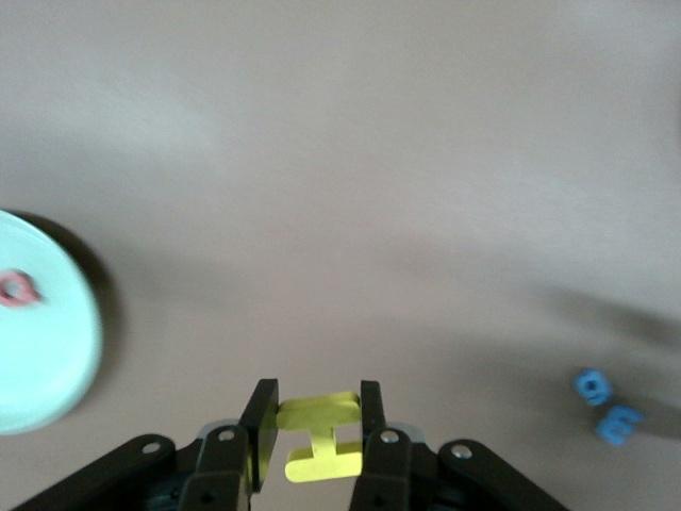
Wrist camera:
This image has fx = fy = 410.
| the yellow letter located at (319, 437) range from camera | 0.147 m |
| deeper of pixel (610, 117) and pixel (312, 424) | pixel (610, 117) |
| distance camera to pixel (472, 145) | 0.356 m |
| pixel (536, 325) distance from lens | 0.381 m |
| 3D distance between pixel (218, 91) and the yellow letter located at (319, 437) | 0.302 m |
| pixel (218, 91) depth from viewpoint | 0.345 m |
